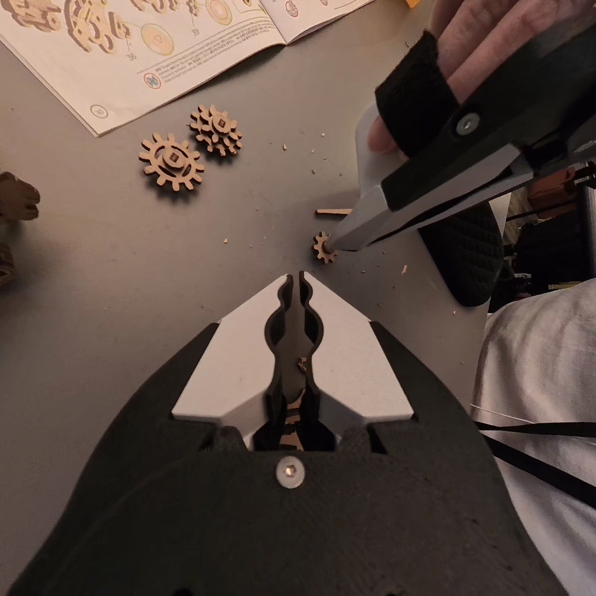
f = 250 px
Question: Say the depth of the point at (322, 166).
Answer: Roughly 0.191m.

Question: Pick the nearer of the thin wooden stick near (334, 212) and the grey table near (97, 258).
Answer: It's the grey table.

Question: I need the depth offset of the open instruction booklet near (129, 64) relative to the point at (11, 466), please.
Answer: 0.031m farther.

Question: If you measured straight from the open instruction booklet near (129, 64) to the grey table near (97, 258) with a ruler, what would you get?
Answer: roughly 0.100m

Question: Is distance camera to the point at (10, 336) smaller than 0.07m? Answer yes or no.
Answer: No.

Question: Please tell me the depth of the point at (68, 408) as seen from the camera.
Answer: Estimated at 0.104m.

